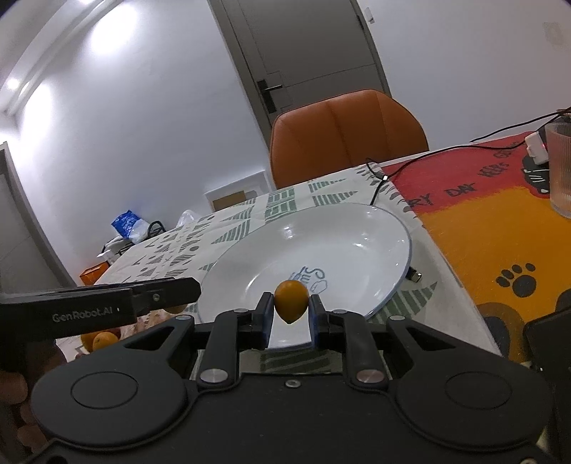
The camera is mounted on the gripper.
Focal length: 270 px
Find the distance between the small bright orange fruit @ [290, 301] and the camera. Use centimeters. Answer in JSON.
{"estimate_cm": 13.7}
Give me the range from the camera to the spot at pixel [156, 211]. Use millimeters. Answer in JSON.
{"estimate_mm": 1931}
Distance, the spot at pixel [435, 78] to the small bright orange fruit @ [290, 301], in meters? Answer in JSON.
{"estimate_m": 1.235}
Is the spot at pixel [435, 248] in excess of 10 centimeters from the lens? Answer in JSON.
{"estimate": true}
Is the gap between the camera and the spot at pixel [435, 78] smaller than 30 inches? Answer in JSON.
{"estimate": false}
